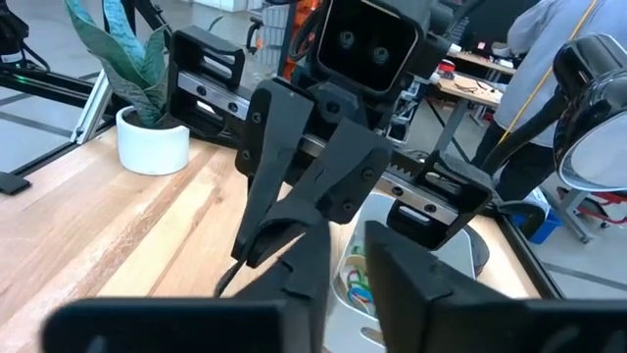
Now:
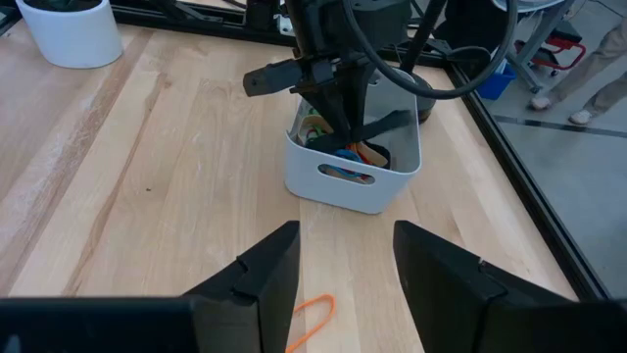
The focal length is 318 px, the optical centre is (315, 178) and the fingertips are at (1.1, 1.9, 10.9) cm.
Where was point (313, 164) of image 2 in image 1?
[356, 325]
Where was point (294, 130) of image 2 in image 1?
[337, 268]
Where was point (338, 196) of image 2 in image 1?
out of view
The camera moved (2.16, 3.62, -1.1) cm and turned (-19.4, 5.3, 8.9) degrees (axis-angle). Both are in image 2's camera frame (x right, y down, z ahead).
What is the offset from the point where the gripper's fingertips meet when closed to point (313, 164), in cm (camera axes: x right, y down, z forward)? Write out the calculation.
Same point in image 1: (356, 325)
Lens distortion: small
Corrected for the turn = (356, 325) rotated by (19.4, -5.3, -8.9) degrees = (336, 203)
Disparity in y = 203 - 164 = 39 px
Pixels from centre = 203 - 178 = 25 px
Depth = (focal length * move down - pixels from centre * move ahead) / disparity = (318 * 3.62 - 25 * (-1.1)) / 39 = (1151.16 - (-27.5)) / 39 = 1178.66 / 39 = 30.2 cm
Right of the camera = (x - centre x) * depth / focal length = (313 - 315) * 30.2 / 318 = -0.2 cm
Down from the camera = (y - centre y) * depth / focal length = (164 - 178) * 30.2 / 318 = -1.3 cm
From the fingertips = (right, down, depth) - fingertips = (-0.2, -1.3, 30.2) - (1.1, 1.9, 10.9) = (-1.3, -3.2, 19.3) cm
Between the fingers? no
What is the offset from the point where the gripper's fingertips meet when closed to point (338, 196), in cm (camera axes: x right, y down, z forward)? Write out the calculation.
Same point in image 1: out of view, so can't triangulate
Depth ≈ 34.1 cm
Right of the camera = (x - centre x) * depth / focal length = (338 - 315) * 34.1 / 318 = 2.5 cm
Down from the camera = (y - centre y) * depth / focal length = (196 - 178) * 34.1 / 318 = 1.9 cm
From the fingertips = (right, down, depth) - fingertips = (2.5, 1.9, 34.1) - (1.1, 1.9, 10.9) = (1.4, 0.0, 23.2) cm
Between the fingers? no
